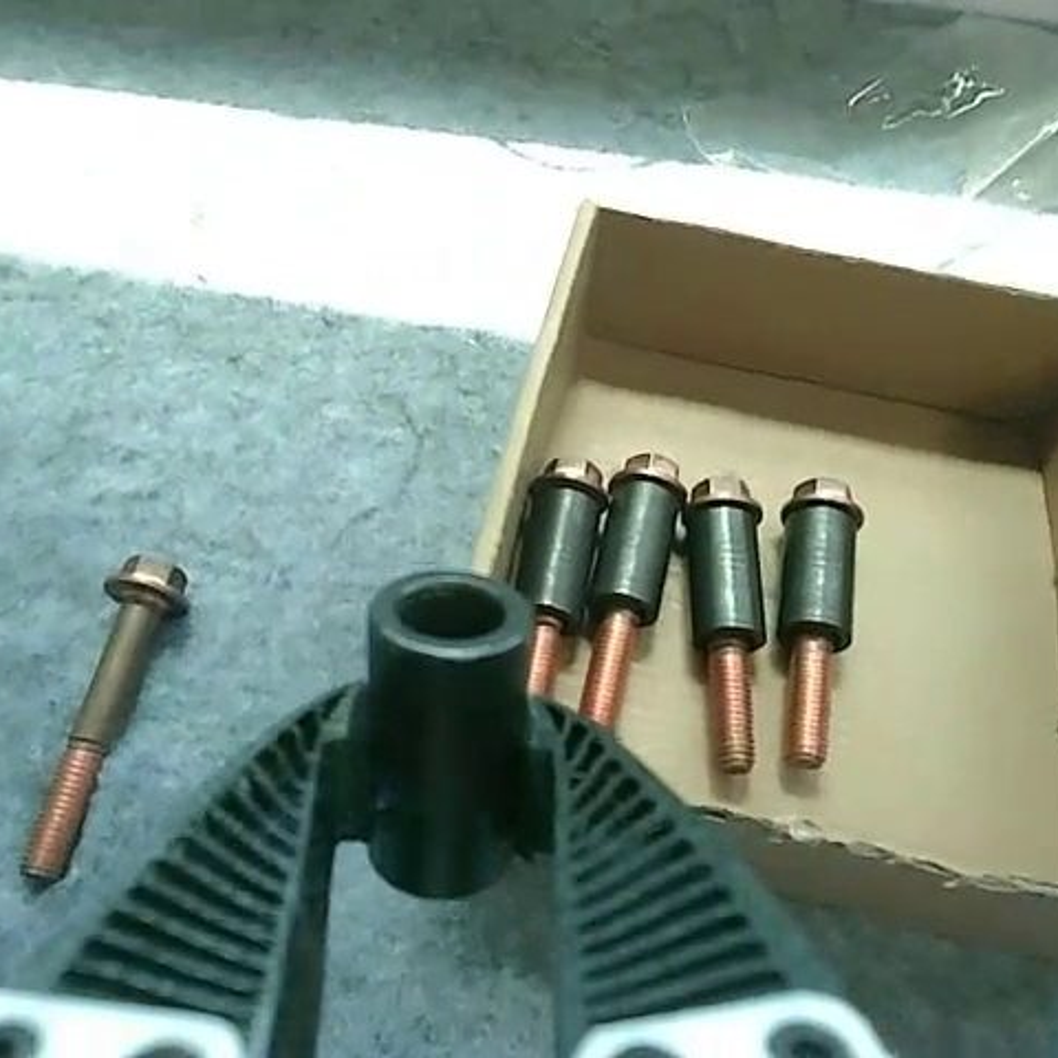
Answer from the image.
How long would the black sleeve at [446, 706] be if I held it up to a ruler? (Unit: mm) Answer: 39 millimeters
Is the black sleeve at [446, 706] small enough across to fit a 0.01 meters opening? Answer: no
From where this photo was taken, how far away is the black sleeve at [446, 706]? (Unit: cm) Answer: 10.6 centimeters
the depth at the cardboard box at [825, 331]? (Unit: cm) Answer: 28.2 centimeters
